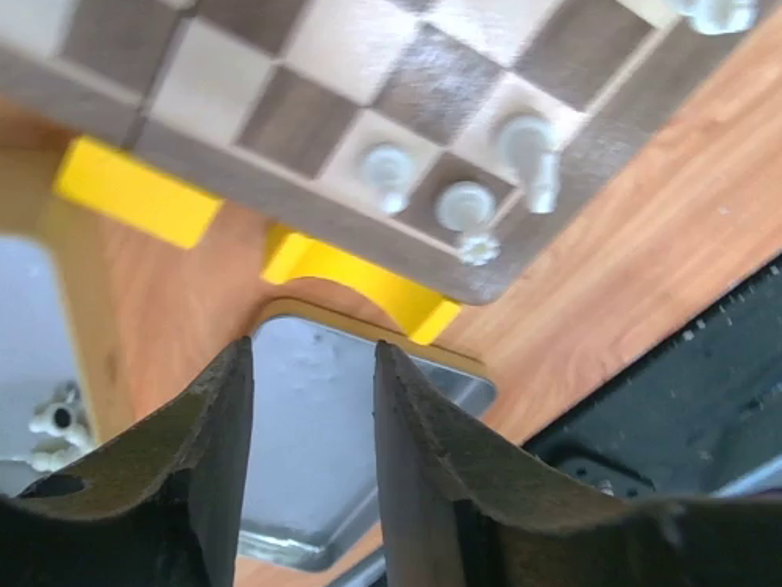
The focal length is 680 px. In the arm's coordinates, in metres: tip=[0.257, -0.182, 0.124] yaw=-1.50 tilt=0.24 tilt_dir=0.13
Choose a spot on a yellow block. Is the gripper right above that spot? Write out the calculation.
Yellow block: pixel (106, 181)
Going straight down, the gripper lands at: (318, 167)
Offset right in the image: about -0.070 m
Offset up in the image: about -0.007 m
Image right, in the arm's axes = (cos(yaw), sin(yaw)) = (cos(-1.50), sin(-1.50)) = (0.071, -0.997)
Image up, in the arm's axes = (-sin(yaw), cos(yaw)) = (0.997, 0.071)
Move = offset right * image right + offset up * image up = -0.070 * (0.071, -0.997) + (-0.007) * (0.997, 0.071) = (-0.012, 0.069) m
New position = tip + move = (0.257, -0.182) + (-0.012, 0.069) = (0.245, -0.113) m
Distance to move = sqrt((-0.012)^2 + 0.069^2) = 0.070 m
Lined up (within 0.02 m)? 0.070 >= 0.02, so no
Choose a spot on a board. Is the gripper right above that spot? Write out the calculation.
Board: pixel (255, 33)
Going straight down, the gripper lands at: (318, 167)
Offset right in the image: about -0.019 m
Offset up in the image: about 0.043 m
Image right, in the arm's axes = (cos(yaw), sin(yaw)) = (cos(-1.50), sin(-1.50)) = (0.071, -0.997)
Image up, in the arm's axes = (-sin(yaw), cos(yaw)) = (0.997, 0.071)
Move = offset right * image right + offset up * image up = -0.019 * (0.071, -0.997) + 0.043 * (0.997, 0.071) = (0.042, 0.022) m
New position = tip + move = (0.257, -0.182) + (0.042, 0.022) = (0.299, -0.160) m
Distance to move = sqrt(0.042^2 + 0.022^2) = 0.047 m
Lined up (within 0.02 m)? 0.047 >= 0.02, so no
